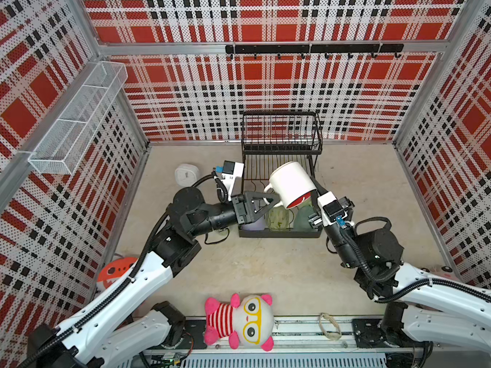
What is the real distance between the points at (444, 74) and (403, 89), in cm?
14.1
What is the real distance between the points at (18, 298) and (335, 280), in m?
0.84
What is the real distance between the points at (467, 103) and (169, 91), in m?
1.06
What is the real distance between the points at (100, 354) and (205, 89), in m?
0.88
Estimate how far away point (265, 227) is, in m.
0.93
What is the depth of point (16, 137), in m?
0.63
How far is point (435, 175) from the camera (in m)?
1.02
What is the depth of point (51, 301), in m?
0.72
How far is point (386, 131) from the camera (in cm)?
123.2
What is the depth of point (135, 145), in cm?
121.9
